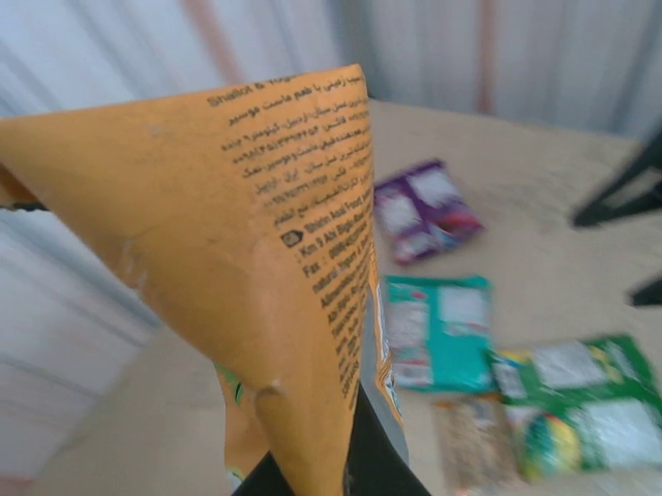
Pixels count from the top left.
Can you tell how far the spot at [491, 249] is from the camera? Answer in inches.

22.2 inches.

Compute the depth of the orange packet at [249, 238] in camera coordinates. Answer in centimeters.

5.5 centimeters, roughly.

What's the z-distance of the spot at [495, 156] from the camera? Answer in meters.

The camera is 0.659 meters from the spot at [495, 156].

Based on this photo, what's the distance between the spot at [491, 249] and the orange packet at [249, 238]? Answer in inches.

About 22.2 inches, straight-line.

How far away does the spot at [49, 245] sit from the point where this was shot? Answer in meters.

It's about 0.478 meters away.

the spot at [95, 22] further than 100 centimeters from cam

no

